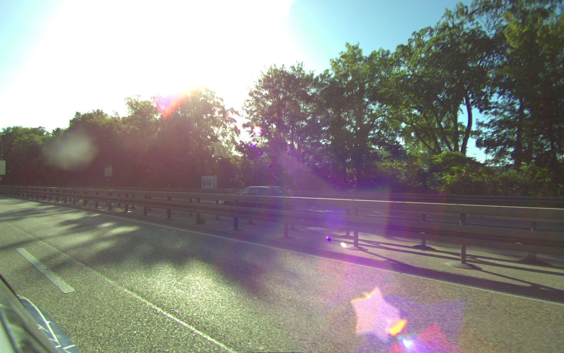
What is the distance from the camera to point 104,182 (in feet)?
182

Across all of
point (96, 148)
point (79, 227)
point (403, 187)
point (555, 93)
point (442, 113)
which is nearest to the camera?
point (79, 227)

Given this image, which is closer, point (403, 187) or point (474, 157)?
point (474, 157)

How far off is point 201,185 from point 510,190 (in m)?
30.8

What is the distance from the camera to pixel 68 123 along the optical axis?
59.4 m

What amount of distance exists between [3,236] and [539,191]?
2473cm

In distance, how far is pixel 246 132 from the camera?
3009 centimetres

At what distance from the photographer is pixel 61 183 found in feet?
230

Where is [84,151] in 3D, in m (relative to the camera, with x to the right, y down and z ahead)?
(-35.05, -4.28, 53.29)

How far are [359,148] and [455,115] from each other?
10871 mm

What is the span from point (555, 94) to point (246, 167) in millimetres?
27670

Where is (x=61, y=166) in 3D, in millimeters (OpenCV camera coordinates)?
(-46642, -1937, 63193)

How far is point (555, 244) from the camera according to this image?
414 cm

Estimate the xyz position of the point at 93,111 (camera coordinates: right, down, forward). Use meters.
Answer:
(-39.02, -13.05, 62.01)

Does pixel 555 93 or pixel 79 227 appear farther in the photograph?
pixel 555 93

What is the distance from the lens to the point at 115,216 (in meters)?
12.6

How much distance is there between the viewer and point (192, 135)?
3419 cm

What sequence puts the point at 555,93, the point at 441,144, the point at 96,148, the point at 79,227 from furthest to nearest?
1. the point at 96,148
2. the point at 441,144
3. the point at 555,93
4. the point at 79,227

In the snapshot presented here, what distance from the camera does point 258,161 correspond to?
32336mm

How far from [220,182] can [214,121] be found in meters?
9.04

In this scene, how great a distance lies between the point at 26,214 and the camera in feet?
46.6

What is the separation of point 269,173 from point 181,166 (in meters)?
14.5
